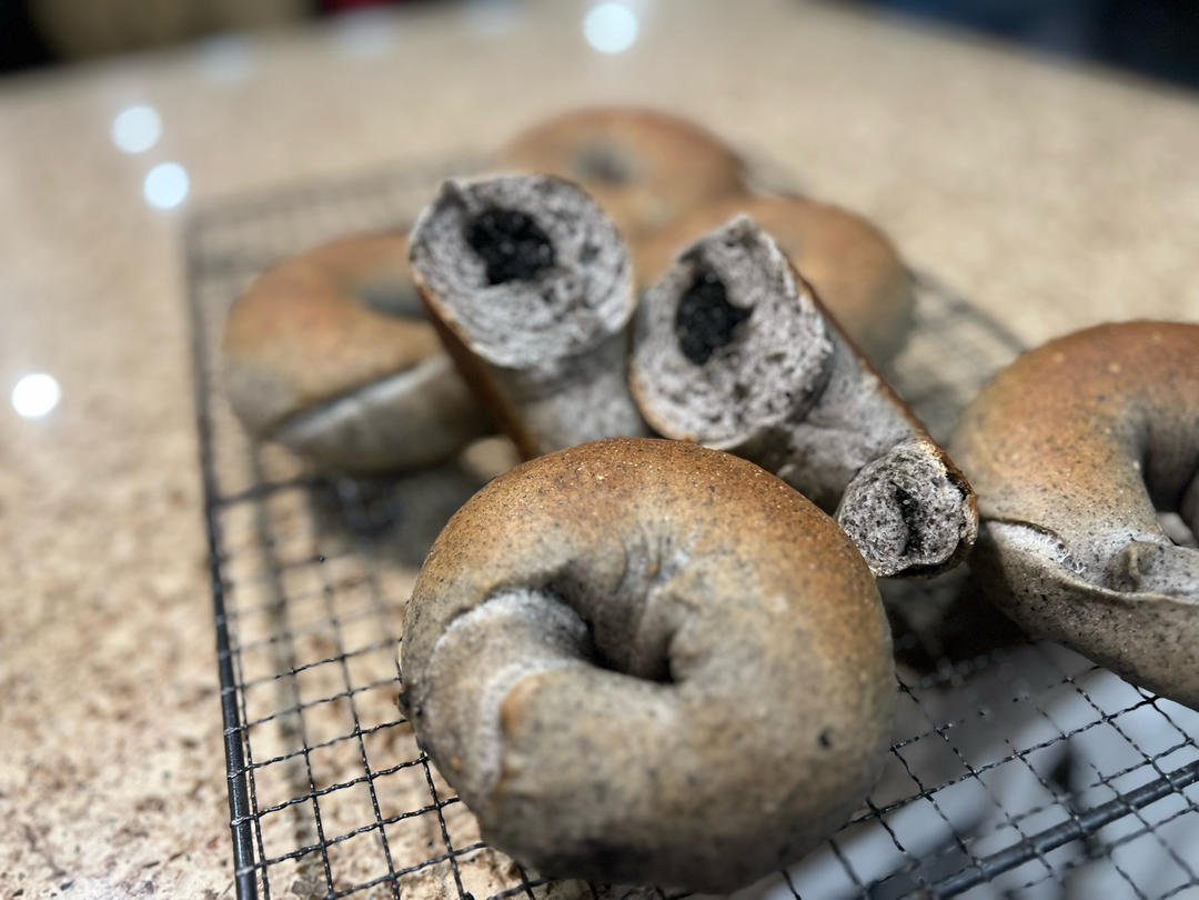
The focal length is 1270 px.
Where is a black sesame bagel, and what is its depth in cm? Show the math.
Pixel: (795, 400)
Endpoints: (662, 278), (960, 558)
Apparent span = √((960 - 662)² + (558 - 278)²) = 409 px
Real span ≈ 8.7 cm
Depth = focal length × real span / apparent span = 1270 × 8.7 / 409 = 27.0 cm
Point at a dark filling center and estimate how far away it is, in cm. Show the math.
Pixel: (706, 317)
Endpoints: (697, 365), (714, 271)
Apparent span = √((714 - 697)² + (365 - 271)²) = 96 px
Real span ≈ 2.1 cm
Depth = focal length × real span / apparent span = 1270 × 2.1 / 96 = 27.8 cm
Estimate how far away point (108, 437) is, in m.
0.384
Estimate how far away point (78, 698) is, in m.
0.296
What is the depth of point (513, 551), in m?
0.228
